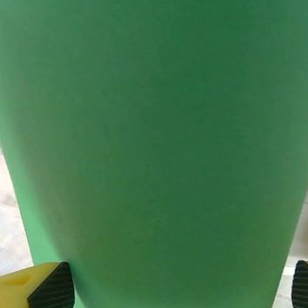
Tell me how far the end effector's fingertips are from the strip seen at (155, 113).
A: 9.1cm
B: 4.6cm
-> B: 4.6cm
